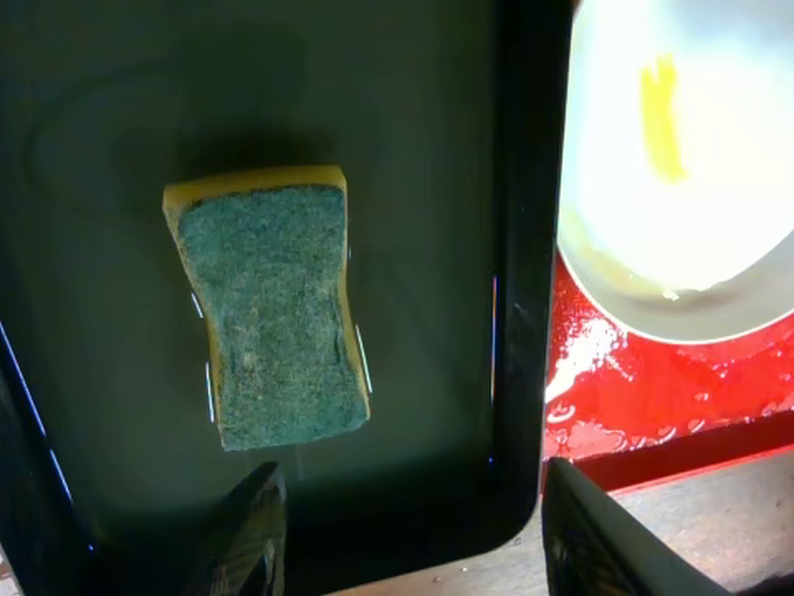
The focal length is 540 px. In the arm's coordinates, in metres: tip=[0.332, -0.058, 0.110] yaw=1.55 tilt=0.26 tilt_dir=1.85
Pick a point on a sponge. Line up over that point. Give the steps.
Sponge: pixel (277, 315)
Spot straight below the gripper: (345, 296)
Error right in the picture ≈ -0.023 m
Error up in the picture ≈ -0.004 m
Picture right, in the arm's axes = (cos(yaw), sin(yaw)) = (cos(1.55), sin(1.55)) = (0.021, 1.000)
Picture up, in the arm's axes = (-sin(yaw), cos(yaw)) = (-1.000, 0.021)
Move = error right × picture right + error up × picture up = -0.023 × (0.021, 1.000) + (-0.004) × (-1.000, 0.021) = (0.004, -0.023) m
Target = tip + move = (0.332, -0.058) + (0.004, -0.023) = (0.336, -0.081) m
Distance to move = √(0.004² + (-0.023)²) = 0.023 m
Lined up to begin with (within 0.02 m)? 0.023 ≥ 0.02, so no
